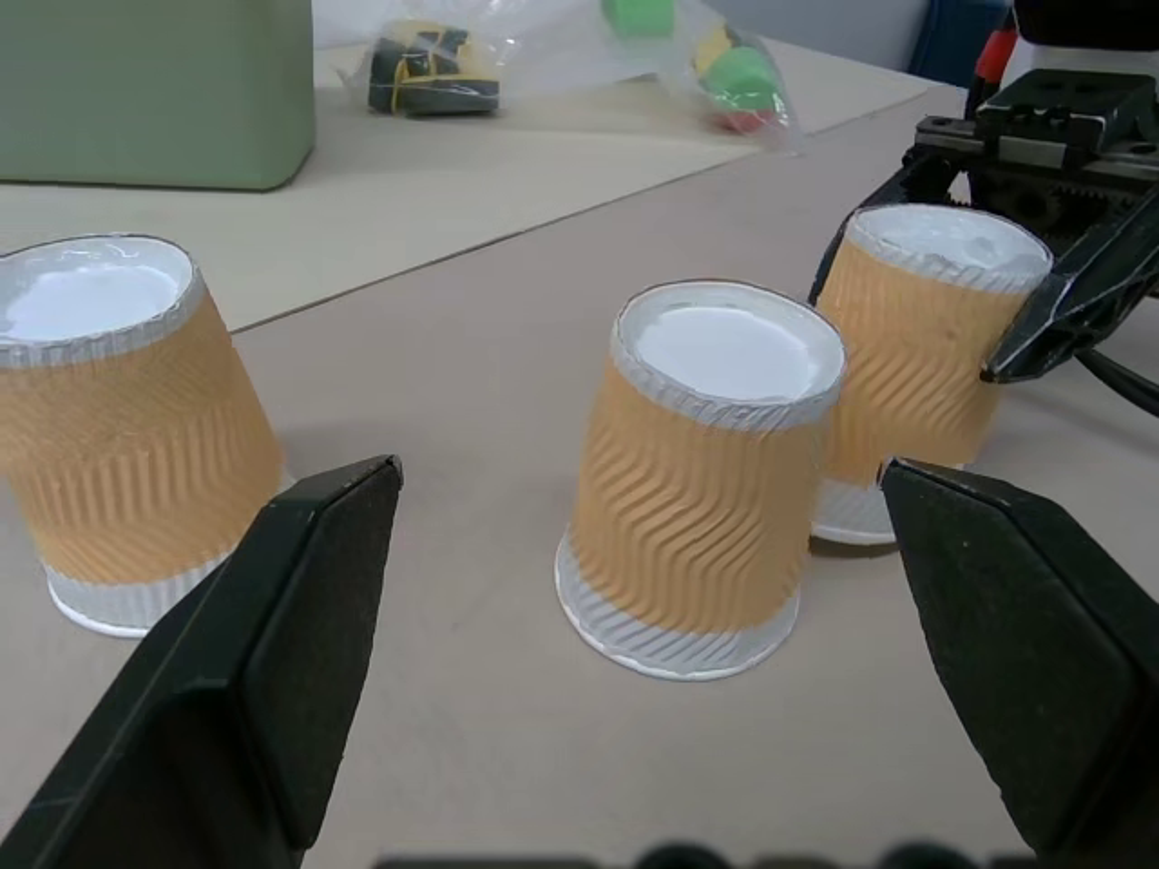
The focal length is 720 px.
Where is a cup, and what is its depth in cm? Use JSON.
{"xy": [681, 553], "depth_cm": 16.8}
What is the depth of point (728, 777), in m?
0.171
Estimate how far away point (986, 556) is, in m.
0.078
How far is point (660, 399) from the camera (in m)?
0.150
